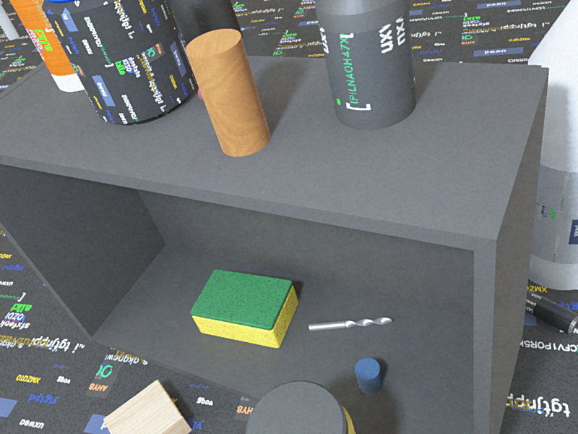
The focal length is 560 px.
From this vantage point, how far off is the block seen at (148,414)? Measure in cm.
The camera is 53.4 cm from the block seen at (148,414).
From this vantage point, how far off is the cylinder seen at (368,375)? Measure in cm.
The camera is 50.4 cm from the cylinder seen at (368,375).
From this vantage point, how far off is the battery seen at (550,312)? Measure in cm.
The camera is 52.8 cm from the battery seen at (550,312).
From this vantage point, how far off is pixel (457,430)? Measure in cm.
The camera is 47.7 cm from pixel (457,430).
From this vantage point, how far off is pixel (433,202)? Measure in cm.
The camera is 28.5 cm from pixel (433,202).
